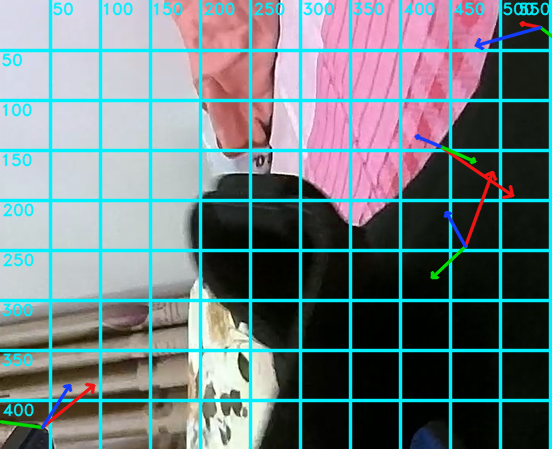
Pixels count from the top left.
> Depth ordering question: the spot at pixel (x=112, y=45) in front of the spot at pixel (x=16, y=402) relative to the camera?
Yes
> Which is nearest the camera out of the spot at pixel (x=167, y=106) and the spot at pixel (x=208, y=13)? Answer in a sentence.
That's the spot at pixel (x=208, y=13).
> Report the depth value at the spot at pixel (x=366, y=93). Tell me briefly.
About 297mm.
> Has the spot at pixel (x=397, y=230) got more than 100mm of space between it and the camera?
Yes
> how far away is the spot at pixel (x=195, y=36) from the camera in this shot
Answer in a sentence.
Its depth is about 564mm.
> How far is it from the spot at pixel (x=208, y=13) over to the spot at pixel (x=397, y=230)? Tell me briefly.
Around 395mm, point to point.
